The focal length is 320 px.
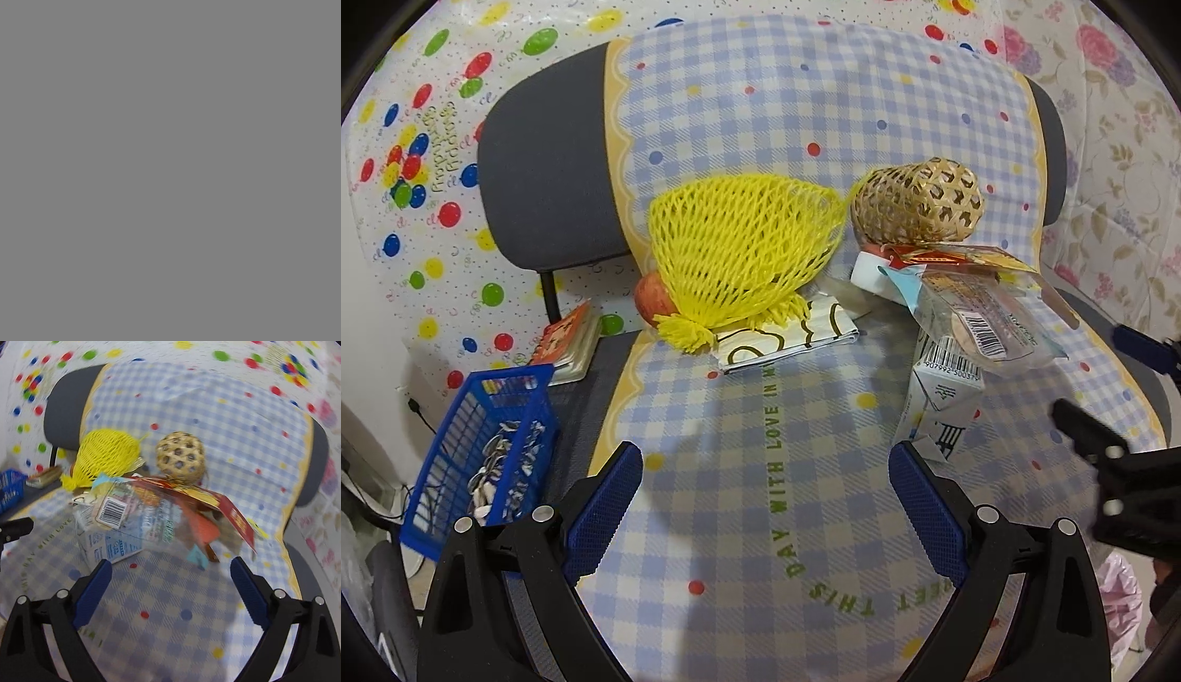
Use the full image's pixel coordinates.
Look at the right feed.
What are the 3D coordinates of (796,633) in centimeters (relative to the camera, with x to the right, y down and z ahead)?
(1.7, 13.9, 11.8)

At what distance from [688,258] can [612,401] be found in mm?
139

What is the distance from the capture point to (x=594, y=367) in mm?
298

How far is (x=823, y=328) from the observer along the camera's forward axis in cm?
27.5

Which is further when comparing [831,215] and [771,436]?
[831,215]

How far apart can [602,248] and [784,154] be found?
0.717 feet

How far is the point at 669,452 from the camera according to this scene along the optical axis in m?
0.214

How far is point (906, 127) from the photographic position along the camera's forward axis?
268 mm

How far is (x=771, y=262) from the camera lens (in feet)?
0.830

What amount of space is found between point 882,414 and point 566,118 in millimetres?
415

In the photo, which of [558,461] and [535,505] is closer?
[535,505]

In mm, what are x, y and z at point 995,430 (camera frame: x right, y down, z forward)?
(163, 51, 180)

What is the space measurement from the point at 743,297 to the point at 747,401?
85 millimetres

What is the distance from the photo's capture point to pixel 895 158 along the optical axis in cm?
28.8

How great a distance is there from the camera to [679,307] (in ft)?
0.898

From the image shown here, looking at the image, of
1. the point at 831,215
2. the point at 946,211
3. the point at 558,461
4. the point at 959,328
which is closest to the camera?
the point at 959,328

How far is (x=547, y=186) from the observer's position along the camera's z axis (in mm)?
258

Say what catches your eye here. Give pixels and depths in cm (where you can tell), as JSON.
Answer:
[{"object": "chair", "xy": [552, 174], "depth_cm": 25.2}, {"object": "carton", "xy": [940, 405], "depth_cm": 14.6}, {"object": "checked cloth", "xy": [761, 473], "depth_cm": 19.4}, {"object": "clear wrapper", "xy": [982, 315]}]
